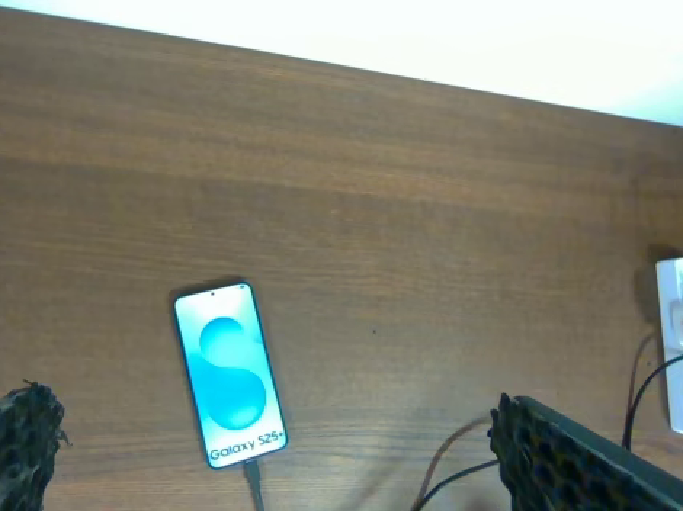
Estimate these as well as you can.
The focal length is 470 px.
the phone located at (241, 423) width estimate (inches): 3
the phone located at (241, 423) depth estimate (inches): 17
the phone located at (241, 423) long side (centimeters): 16
